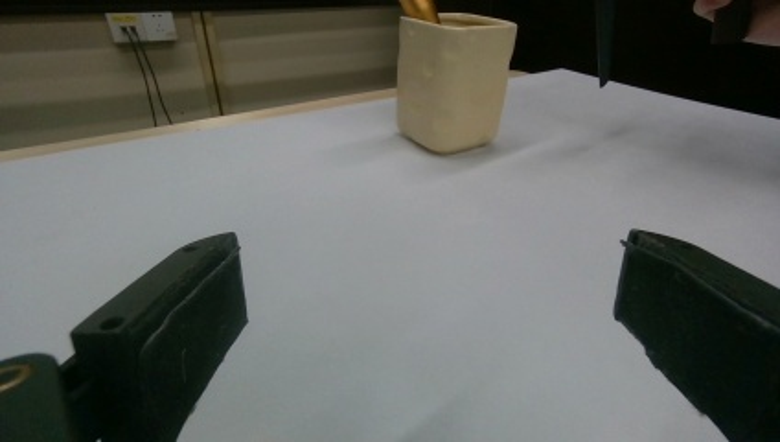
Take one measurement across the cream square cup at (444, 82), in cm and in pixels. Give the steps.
Physical span ≈ 9.5 cm
Opposite edges: (399, 80), (505, 86)
Span in the image = √((505 − 399)² + (86 − 80)²) = 106 px
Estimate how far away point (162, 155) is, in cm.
34.6
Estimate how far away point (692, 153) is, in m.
0.40
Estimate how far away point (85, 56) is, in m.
1.11
